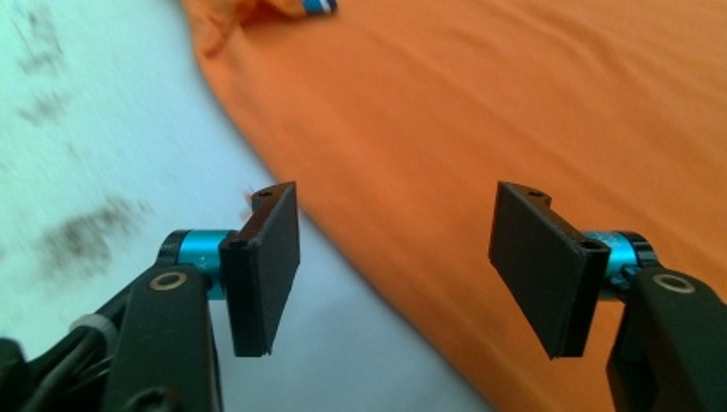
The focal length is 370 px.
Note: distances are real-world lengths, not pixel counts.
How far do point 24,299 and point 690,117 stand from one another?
0.850 feet

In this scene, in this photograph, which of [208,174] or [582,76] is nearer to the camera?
[208,174]

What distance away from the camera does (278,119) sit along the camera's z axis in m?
0.151

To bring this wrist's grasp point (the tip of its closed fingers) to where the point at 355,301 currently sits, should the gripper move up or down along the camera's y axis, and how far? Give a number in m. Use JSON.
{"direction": "down", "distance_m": 0.023}

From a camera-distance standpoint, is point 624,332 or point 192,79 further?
point 192,79

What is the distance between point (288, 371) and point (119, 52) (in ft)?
0.571

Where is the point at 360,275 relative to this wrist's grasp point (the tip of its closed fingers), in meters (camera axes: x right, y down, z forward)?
(-0.011, 0.016, 0.008)

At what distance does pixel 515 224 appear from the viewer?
0.305ft

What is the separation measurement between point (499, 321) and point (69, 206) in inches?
5.90

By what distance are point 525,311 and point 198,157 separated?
4.92 inches

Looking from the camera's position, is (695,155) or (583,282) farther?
(695,155)

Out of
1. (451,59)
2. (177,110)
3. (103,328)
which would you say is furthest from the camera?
(451,59)

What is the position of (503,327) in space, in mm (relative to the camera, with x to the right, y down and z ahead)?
(43, 37, 112)

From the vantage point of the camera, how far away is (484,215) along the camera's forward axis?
135 mm

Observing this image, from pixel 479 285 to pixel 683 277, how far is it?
5.7 centimetres

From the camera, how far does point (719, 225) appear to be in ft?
0.441

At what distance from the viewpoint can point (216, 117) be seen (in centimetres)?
15.7

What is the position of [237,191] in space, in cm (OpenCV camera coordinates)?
(-4.5, -0.5, 13.6)

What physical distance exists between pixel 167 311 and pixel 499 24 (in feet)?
0.682

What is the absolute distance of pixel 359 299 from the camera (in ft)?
0.378

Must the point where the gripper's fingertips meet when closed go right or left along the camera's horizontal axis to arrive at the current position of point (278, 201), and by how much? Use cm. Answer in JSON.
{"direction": "left", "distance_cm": 3.1}

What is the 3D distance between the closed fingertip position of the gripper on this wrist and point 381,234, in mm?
17

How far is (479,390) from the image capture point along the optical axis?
102mm

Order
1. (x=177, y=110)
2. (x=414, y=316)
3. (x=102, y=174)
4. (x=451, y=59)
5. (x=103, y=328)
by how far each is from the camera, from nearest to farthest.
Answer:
(x=103, y=328), (x=414, y=316), (x=102, y=174), (x=177, y=110), (x=451, y=59)

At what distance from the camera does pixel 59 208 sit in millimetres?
129

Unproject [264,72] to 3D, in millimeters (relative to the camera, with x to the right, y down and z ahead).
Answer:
(-44, -59, 167)

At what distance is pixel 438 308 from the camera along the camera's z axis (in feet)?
0.376
